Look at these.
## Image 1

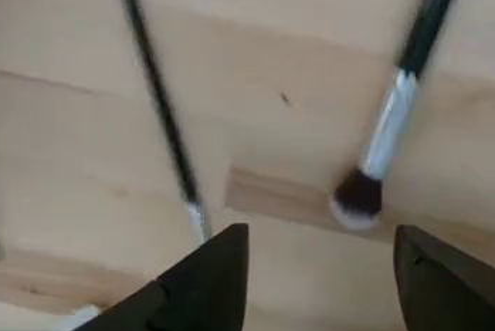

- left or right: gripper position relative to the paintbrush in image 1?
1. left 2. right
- 1. left
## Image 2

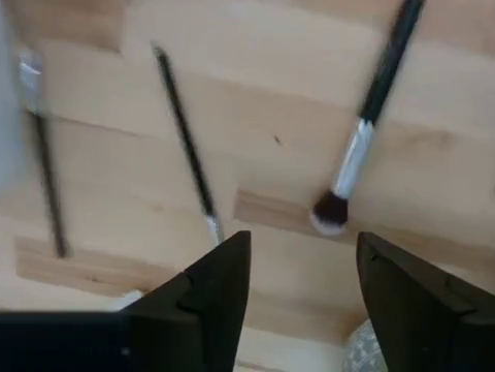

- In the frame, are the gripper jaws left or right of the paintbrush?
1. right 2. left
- 2. left
